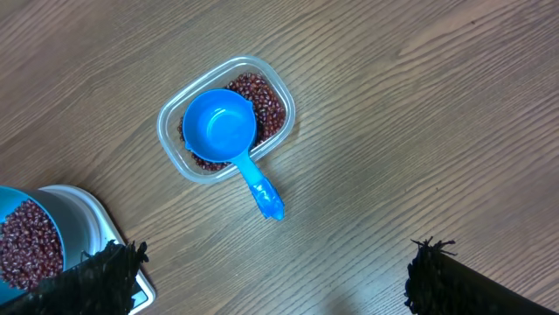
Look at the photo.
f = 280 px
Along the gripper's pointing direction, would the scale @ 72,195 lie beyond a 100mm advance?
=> Yep.
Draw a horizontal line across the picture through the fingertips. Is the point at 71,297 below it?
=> Yep.
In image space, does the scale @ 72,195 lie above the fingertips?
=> Yep.
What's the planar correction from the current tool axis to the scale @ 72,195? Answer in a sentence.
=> Shift 286mm left and 141mm down.
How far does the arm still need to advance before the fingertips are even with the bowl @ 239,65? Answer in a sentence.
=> I'd say 290mm.
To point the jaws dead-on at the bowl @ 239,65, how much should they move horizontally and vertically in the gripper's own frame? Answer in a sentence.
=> You'd go 48mm left and 28mm up.
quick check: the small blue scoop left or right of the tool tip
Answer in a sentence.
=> I'd say left.
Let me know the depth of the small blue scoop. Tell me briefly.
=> 375mm.
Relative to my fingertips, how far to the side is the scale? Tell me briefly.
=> Approximately 286mm left.
